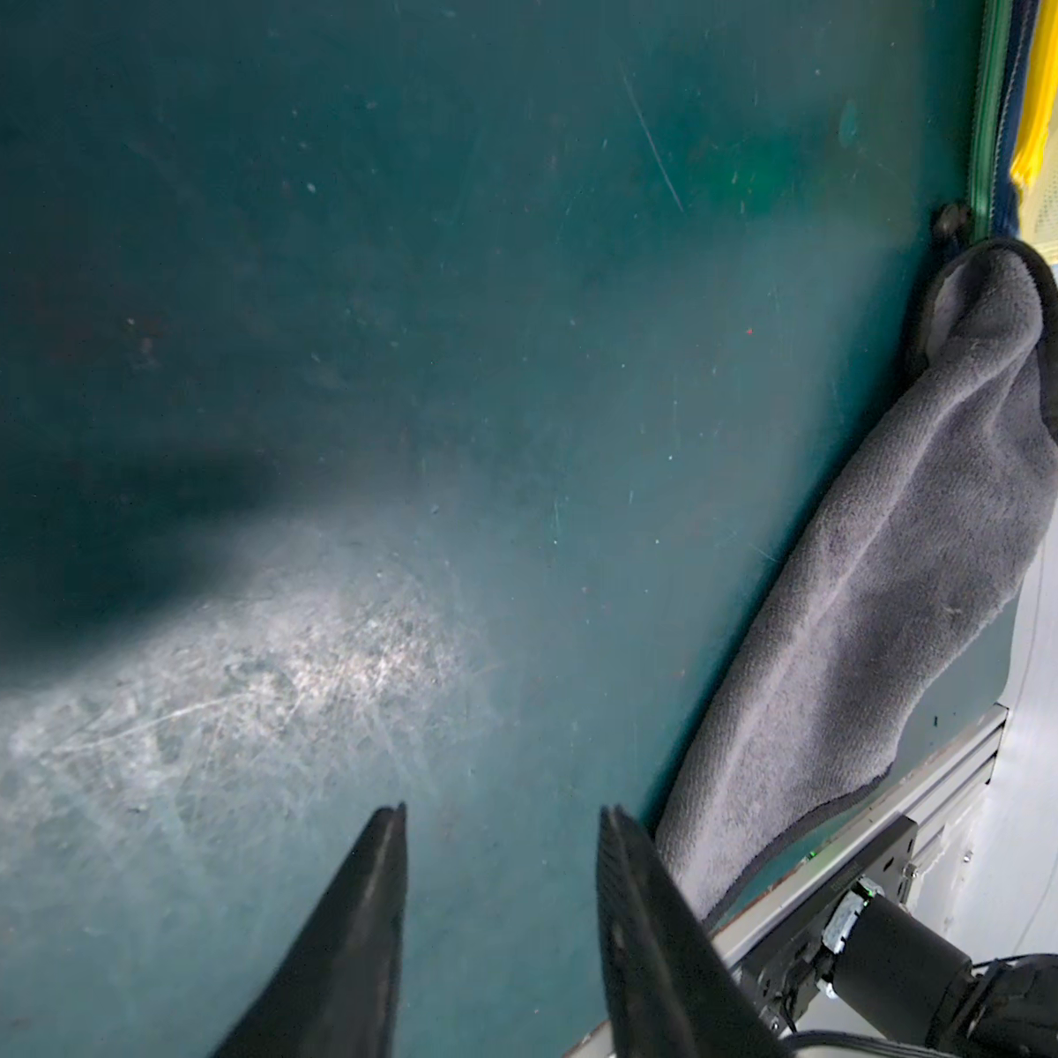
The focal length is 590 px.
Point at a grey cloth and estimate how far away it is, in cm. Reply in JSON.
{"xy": [918, 541], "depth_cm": 27.2}
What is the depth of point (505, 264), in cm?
14.5
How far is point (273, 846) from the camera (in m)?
0.143
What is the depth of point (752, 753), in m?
0.257
